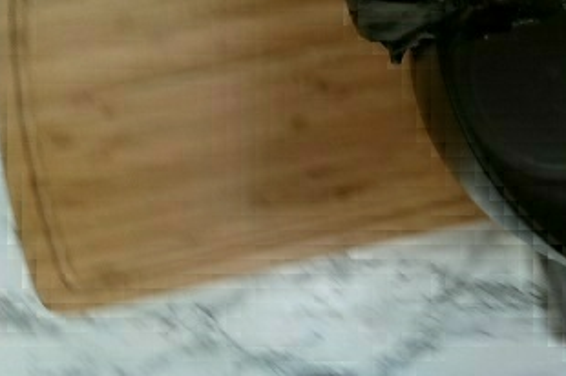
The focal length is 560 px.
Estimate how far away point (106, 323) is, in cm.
34.3
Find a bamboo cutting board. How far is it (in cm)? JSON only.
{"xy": [220, 154], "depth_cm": 35.2}
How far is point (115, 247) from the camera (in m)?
0.340
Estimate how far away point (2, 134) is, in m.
0.356
